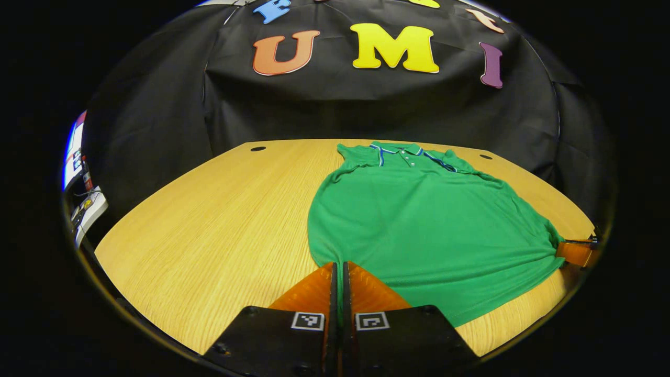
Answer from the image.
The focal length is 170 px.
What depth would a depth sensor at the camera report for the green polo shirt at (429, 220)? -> roughly 194 millimeters
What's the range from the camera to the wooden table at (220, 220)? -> roughly 203 millimeters
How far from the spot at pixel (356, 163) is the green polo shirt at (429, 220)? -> roughly 204 millimeters
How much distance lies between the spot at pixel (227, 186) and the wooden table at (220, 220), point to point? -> roughly 114 millimeters
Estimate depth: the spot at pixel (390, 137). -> roughly 593 millimeters
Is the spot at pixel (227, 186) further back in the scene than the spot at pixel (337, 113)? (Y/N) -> N
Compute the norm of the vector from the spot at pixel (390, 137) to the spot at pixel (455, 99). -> roughly 379 millimeters
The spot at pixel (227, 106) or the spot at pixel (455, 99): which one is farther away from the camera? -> the spot at pixel (227, 106)
